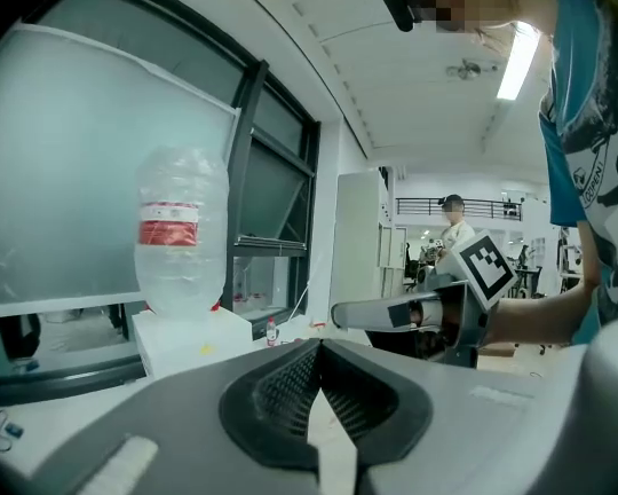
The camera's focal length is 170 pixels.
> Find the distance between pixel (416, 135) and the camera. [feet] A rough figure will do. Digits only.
7
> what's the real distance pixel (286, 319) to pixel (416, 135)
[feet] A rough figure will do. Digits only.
10
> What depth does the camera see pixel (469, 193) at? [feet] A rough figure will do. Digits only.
13
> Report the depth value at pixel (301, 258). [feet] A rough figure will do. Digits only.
6
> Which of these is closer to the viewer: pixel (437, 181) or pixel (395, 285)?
pixel (395, 285)
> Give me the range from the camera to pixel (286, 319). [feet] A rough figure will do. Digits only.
5
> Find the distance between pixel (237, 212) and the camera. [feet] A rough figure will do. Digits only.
3
